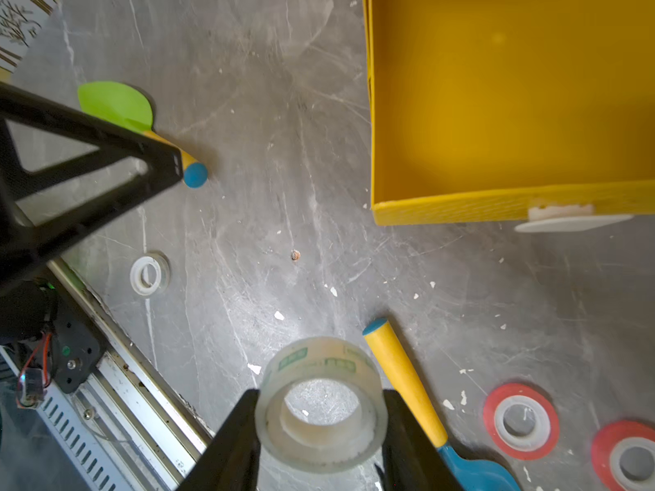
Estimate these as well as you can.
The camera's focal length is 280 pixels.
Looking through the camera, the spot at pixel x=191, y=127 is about 0.315 meters away.
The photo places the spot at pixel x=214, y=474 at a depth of 0.060 meters.
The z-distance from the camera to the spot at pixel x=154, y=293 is 0.303 meters.
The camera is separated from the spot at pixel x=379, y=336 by 0.235 meters.
